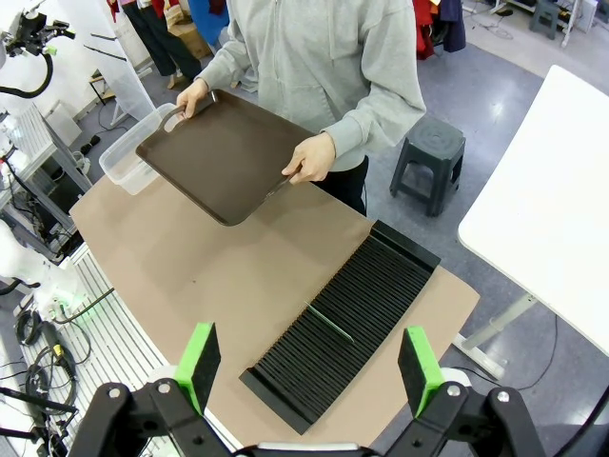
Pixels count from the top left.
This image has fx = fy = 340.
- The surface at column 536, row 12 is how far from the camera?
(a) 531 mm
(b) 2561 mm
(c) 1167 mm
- b
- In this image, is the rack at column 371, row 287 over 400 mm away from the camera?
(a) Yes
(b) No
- a
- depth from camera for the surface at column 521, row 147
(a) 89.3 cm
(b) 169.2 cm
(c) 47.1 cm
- a
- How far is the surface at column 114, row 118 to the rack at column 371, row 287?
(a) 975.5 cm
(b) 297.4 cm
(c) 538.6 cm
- b
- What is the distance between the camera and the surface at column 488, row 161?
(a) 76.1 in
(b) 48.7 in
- a
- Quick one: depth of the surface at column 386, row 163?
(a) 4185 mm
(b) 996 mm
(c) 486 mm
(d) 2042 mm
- d
